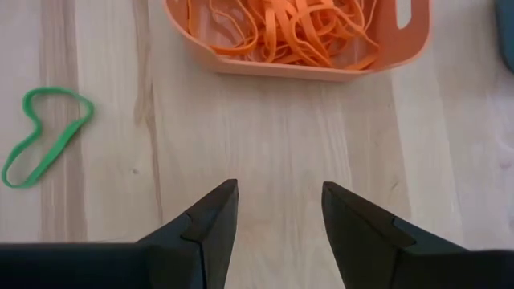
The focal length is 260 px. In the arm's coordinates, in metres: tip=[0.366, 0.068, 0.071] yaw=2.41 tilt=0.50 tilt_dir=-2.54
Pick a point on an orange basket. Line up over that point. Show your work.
Orange basket: at (402, 42)
Where the gripper would land: (258, 185)
Gap right in the image ≈ 0.089 m
Gap up in the image ≈ 0.094 m
Image right, in the arm's axes = (cos(yaw), sin(yaw)) = (cos(2.41), sin(2.41)) = (-0.744, 0.668)
Image up, in the arm's axes = (-sin(yaw), cos(yaw)) = (-0.668, -0.744)
Move = gap right × image right + gap up × image up = 0.089 × (-0.744, 0.668) + 0.094 × (-0.668, -0.744) = (-0.129, -0.010) m
Target = tip + move = (0.366, 0.068) + (-0.129, -0.010) = (0.237, 0.058) m
Distance to move = √((-0.129)² + (-0.010)²) = 0.129 m
Lined up before moving (within 0.02 m)? 0.129 ≥ 0.02, so no
